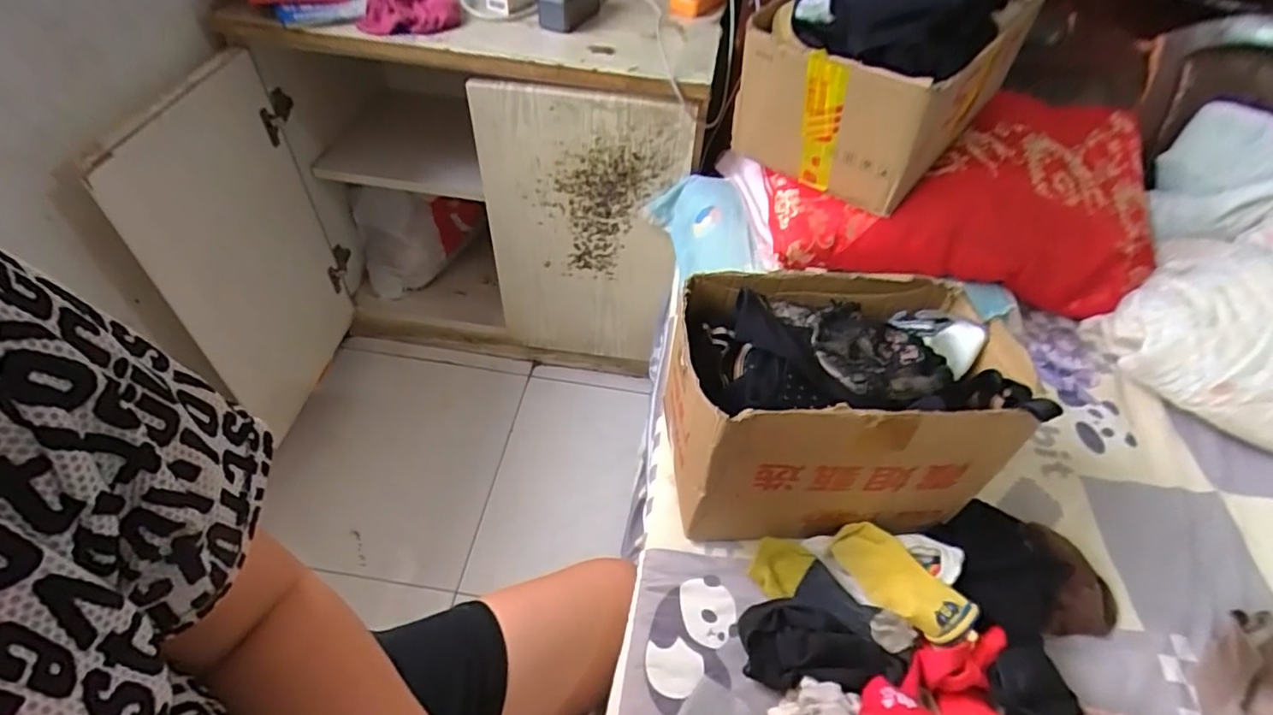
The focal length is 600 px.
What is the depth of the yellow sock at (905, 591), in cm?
58.9
